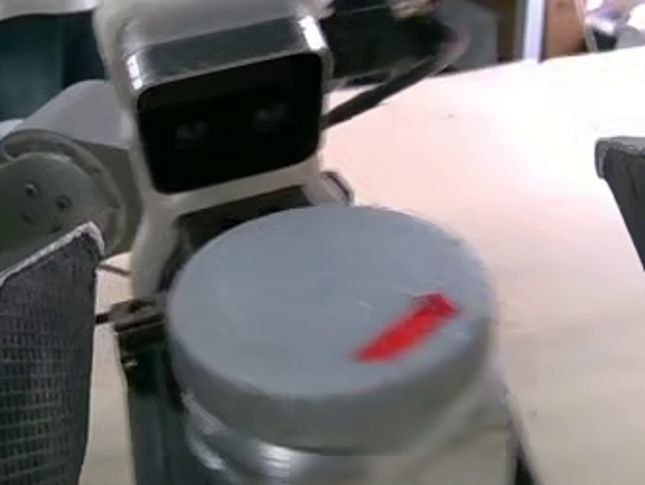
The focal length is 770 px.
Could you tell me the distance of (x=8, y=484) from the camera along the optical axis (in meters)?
0.071

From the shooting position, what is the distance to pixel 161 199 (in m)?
0.166

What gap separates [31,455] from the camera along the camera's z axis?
0.076m

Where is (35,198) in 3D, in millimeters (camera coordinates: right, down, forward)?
(-105, -16, 272)

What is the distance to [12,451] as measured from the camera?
0.072 metres

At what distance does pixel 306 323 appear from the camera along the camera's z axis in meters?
0.092

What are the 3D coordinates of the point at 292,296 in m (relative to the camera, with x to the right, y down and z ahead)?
(-0.004, 0.007, 0.096)

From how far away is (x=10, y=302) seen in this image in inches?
3.04

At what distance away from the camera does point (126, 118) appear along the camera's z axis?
15.2cm

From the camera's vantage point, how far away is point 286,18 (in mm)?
153

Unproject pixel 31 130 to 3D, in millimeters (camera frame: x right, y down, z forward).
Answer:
(-107, -41, 272)

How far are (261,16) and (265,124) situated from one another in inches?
0.88

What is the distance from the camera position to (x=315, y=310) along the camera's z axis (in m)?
0.093
